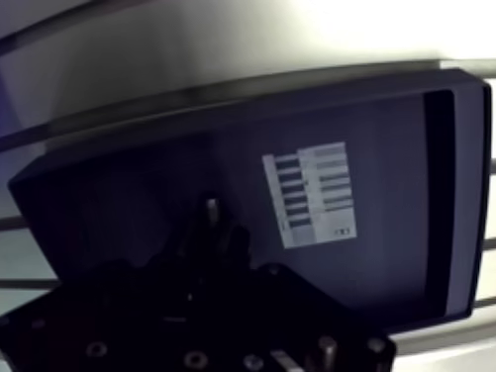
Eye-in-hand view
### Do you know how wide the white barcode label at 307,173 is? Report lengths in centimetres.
3.6

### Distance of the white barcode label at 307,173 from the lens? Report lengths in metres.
0.165

